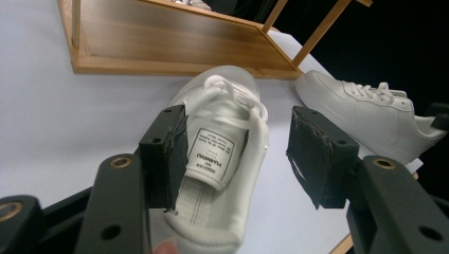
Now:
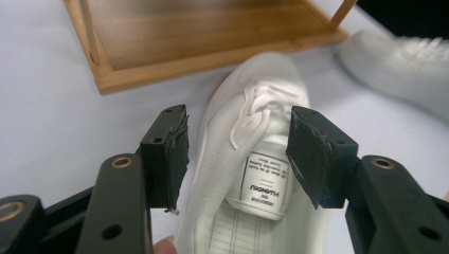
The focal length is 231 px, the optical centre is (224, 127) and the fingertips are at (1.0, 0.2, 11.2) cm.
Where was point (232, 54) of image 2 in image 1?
[202, 67]
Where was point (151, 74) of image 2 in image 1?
[127, 66]
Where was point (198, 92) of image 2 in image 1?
[166, 90]
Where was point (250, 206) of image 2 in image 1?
[194, 171]
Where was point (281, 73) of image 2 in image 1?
[240, 80]
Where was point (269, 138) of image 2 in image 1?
[219, 118]
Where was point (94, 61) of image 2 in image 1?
[74, 45]
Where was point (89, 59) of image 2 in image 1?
[69, 43]
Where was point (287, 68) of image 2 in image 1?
[246, 78]
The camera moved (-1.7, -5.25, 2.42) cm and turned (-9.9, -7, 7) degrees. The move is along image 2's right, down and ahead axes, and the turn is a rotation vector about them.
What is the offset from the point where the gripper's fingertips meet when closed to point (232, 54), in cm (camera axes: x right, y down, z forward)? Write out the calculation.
Match in image 1: (202, 67)
Lens distortion: small
Corrected for the turn = (202, 67) rotated by (9.9, 7, -7) degrees = (220, 24)
Shift in y = 24 - 54 = -30 px
Pixels from centre = 24 - 127 = -103 px
Depth = (focal length · move down - pixels from centre · move ahead) / shift = (231 · (-5.25) - (-103) · 2.42) / (-30) = (-1212.75 - (-249.26)) / (-30) = -963.49 / (-30) = 32.1 cm
Right of the camera = (x - centre x) · depth / focal length = (232 - 224) · 32.1 / 231 = 1.1 cm
Down from the camera = (y - centre y) · depth / focal length = (54 - 127) · 32.1 / 231 = -10.1 cm
Offset = (right, down, depth) - fingertips = (1.1, -10.1, 32.1) - (1.0, 0.2, 11.2) = (0.1, -10.3, 20.9) cm
Between the fingers? no
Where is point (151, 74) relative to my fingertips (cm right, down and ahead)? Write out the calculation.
Match in image 1: (127, 66)
Lens distortion: small
Corrected for the turn = (127, 66) rotated by (9.9, 7, -7) degrees = (145, 36)
Shift in y = 36 - 74 = -38 px
Pixels from centre = 36 - 127 = -91 px
Depth = (focal length · move down - pixels from centre · move ahead) / shift = (231 · (-5.25) - (-91) · 2.42) / (-38) = (-1212.75 - (-220.22)) / (-38) = -992.53 / (-38) = 26.1 cm
Right of the camera = (x - centre x) · depth / focal length = (151 - 224) · 26.1 / 231 = -8.2 cm
Down from the camera = (y - centre y) · depth / focal length = (74 - 127) · 26.1 / 231 = -6.0 cm
Offset = (right, down, depth) - fingertips = (-8.2, -6.0, 26.1) - (1.0, 0.2, 11.2) = (-9.2, -6.2, 14.9) cm
Between the fingers? no
